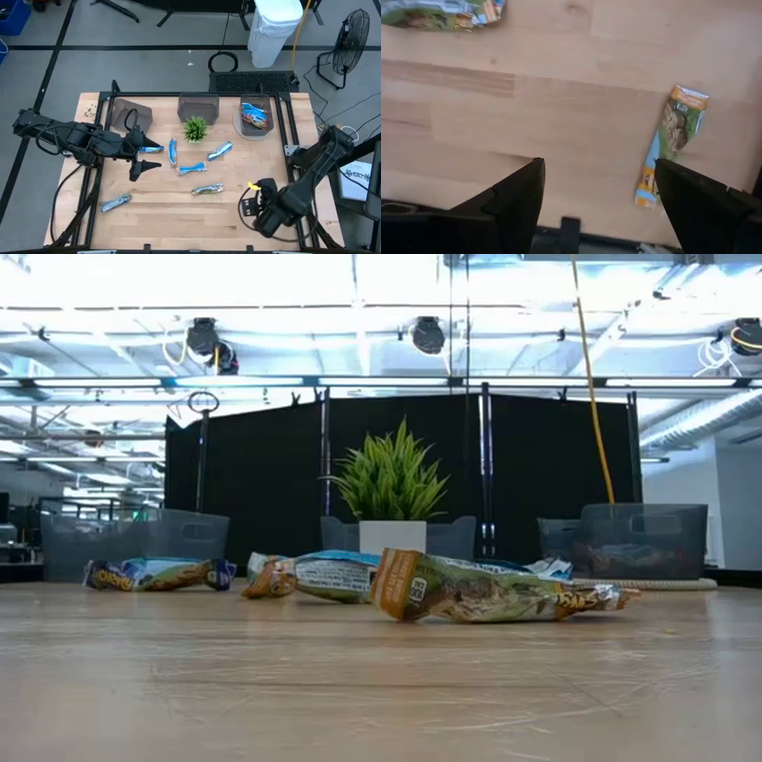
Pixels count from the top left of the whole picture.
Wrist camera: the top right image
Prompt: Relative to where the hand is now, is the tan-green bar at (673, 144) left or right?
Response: Right

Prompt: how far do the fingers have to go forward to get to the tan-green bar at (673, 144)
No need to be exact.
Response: About 13 centimeters

